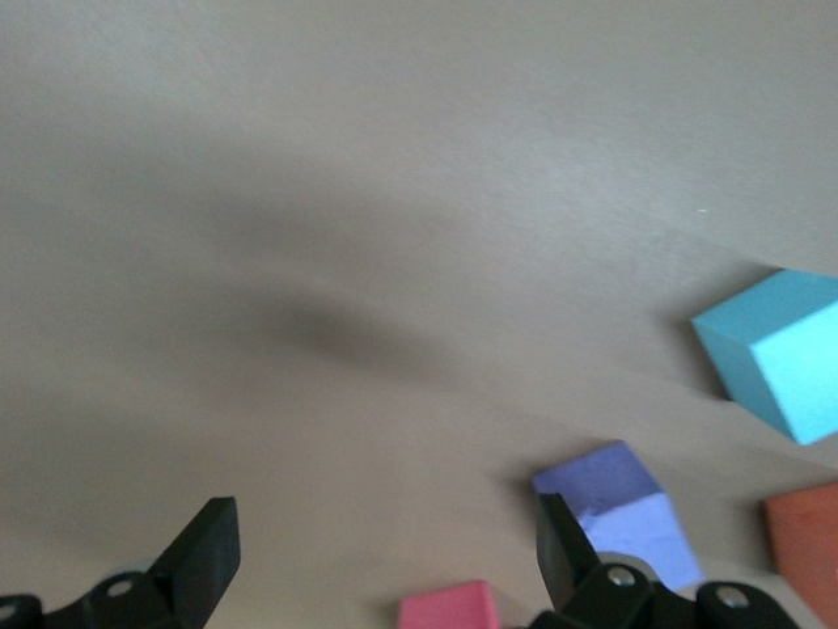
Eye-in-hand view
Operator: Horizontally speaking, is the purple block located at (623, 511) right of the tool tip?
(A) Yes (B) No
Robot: A
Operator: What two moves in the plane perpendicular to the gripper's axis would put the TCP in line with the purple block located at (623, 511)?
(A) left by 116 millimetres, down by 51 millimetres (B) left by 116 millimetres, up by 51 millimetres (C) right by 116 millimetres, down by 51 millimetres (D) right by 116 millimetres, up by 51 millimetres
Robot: C
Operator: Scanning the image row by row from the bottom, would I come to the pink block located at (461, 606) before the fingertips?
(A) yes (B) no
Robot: A
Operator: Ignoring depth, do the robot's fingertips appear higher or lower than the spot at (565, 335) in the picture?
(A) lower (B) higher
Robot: A
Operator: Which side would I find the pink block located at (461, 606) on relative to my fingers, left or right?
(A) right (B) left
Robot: A
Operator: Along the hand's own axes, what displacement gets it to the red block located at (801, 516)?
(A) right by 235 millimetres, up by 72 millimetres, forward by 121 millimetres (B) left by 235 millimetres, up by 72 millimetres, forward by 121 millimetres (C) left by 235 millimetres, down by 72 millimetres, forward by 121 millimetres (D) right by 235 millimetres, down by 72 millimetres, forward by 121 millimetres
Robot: D
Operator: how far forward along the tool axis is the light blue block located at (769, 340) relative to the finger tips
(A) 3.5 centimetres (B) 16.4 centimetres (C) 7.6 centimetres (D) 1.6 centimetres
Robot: C
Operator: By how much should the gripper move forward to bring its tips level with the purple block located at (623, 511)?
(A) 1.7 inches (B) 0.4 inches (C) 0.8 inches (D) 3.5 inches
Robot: D
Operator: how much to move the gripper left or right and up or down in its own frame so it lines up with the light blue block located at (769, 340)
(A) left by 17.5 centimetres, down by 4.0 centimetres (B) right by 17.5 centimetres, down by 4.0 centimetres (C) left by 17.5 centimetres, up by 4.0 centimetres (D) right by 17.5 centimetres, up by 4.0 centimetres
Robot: D
